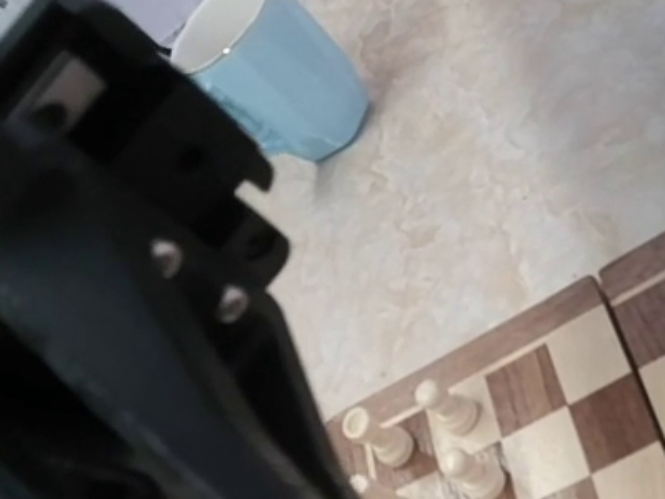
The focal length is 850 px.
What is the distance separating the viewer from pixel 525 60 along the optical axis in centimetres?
47.5

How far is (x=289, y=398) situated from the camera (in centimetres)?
14.2

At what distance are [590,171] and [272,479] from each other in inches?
13.21

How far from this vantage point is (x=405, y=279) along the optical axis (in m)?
0.444

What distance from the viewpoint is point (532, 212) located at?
1.352 ft

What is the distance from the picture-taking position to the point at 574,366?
32.1 centimetres

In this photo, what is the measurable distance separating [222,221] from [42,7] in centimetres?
5.2

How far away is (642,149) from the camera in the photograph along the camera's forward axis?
388 mm

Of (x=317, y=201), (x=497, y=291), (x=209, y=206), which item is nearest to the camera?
(x=209, y=206)

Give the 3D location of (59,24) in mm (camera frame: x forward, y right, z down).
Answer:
(127, -43, -35)

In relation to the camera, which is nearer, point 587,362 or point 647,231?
point 587,362

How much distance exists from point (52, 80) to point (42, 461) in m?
0.059

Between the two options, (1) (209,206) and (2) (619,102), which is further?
(2) (619,102)

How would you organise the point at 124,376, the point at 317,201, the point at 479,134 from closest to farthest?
the point at 124,376 → the point at 479,134 → the point at 317,201

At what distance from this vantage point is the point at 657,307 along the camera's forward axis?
12.24 inches

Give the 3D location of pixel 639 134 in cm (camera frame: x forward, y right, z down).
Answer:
(39.4, 14.7, -5.5)

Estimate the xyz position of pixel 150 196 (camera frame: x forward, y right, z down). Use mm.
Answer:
(152, -33, -10)

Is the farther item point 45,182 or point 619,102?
point 619,102

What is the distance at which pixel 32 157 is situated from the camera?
11.9 centimetres

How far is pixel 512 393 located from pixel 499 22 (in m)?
0.267

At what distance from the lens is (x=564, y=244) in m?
0.390

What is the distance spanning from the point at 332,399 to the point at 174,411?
1.096 ft

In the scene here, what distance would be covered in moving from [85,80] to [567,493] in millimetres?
234
